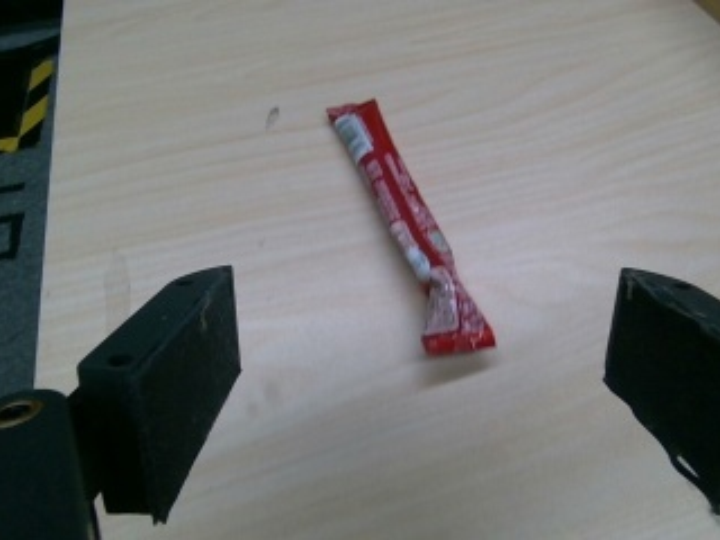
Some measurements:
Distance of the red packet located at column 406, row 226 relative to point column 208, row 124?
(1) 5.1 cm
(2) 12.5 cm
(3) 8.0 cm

(2) 12.5 cm

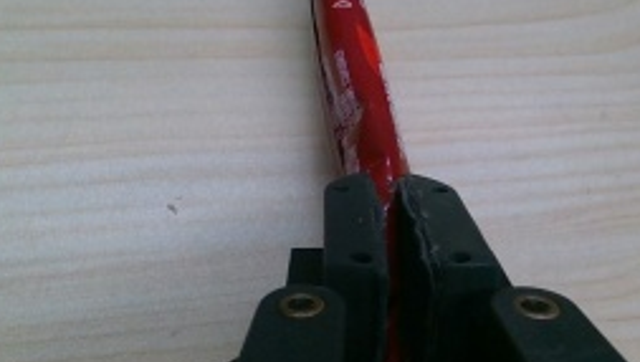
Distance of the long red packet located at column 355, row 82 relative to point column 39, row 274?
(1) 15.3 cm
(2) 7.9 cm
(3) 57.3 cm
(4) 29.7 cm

(2) 7.9 cm

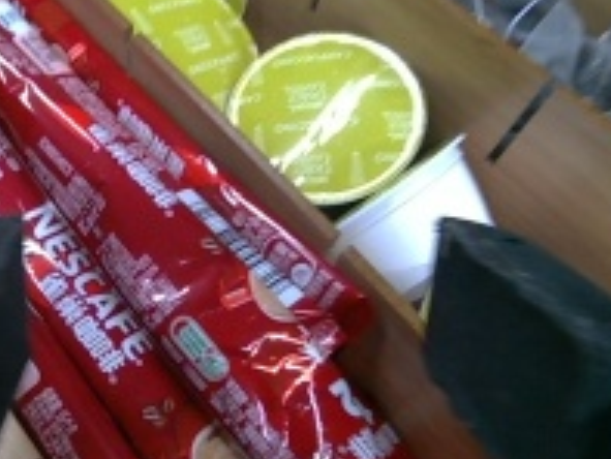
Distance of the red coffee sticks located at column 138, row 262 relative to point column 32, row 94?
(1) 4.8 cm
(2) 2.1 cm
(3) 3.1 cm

(1) 4.8 cm

